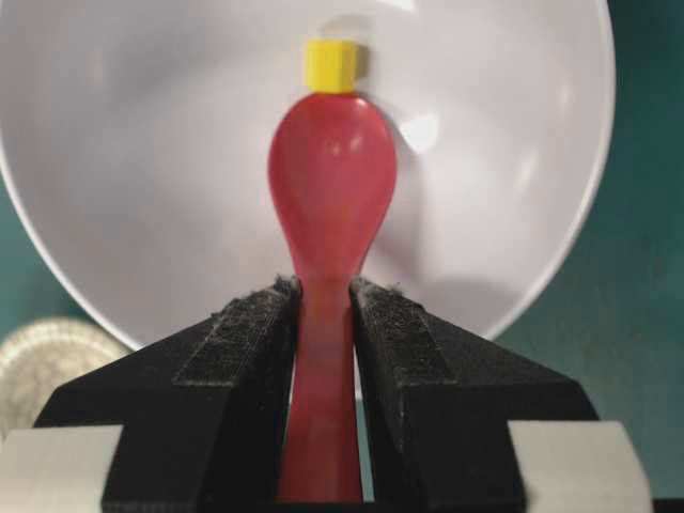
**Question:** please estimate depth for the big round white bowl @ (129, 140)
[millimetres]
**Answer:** About 208mm.

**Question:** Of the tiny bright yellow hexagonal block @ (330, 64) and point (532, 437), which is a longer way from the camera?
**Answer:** The tiny bright yellow hexagonal block @ (330, 64) is farther.

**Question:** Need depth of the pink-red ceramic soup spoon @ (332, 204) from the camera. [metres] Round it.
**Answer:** It's about 0.19m away.

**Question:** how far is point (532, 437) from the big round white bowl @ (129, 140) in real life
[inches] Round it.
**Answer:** They're about 7in apart.

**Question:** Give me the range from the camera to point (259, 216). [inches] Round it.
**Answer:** About 9in.

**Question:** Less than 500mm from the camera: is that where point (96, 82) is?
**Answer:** Yes

